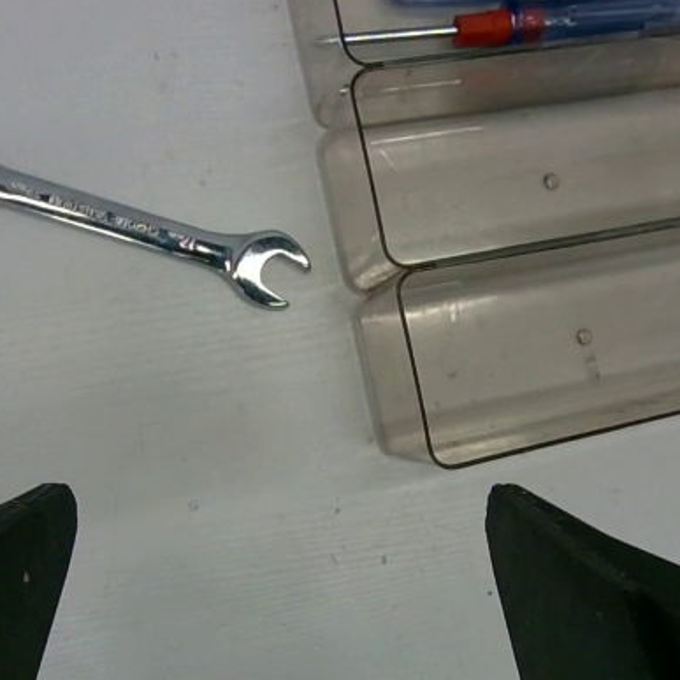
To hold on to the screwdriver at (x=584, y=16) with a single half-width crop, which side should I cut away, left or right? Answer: Left.
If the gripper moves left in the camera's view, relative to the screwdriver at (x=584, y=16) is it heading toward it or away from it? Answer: Away from it.
